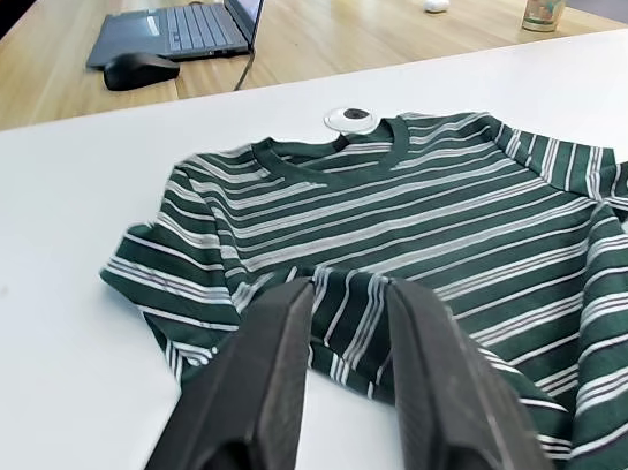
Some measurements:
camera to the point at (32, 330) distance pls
Somewhere near 21.9 cm.
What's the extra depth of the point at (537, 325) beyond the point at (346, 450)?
Around 2.7 cm, I think.
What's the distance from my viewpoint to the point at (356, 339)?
The camera is 18.9 cm from the point at (356, 339).
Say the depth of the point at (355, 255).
Maybe 23.7 cm.
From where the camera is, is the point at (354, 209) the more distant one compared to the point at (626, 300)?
Yes
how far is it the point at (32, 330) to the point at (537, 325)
I get 29.7 cm.
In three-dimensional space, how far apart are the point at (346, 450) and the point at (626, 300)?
Approximately 17.1 cm.
